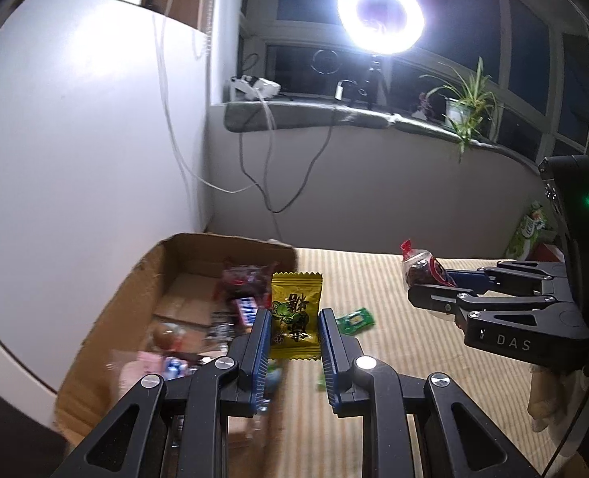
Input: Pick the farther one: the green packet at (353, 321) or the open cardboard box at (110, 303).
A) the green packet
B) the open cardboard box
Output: A
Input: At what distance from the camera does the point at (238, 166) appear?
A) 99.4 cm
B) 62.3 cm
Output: B
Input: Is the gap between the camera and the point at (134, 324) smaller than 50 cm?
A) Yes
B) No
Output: A
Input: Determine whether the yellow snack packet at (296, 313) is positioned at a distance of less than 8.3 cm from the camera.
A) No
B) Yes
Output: A
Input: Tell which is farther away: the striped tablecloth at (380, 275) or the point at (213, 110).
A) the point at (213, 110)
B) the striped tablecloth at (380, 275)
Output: A
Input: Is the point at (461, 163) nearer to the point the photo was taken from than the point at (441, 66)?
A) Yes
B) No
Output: A
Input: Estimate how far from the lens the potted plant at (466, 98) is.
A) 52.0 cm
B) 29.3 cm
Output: A
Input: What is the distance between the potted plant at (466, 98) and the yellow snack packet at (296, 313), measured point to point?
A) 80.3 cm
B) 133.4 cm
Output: A
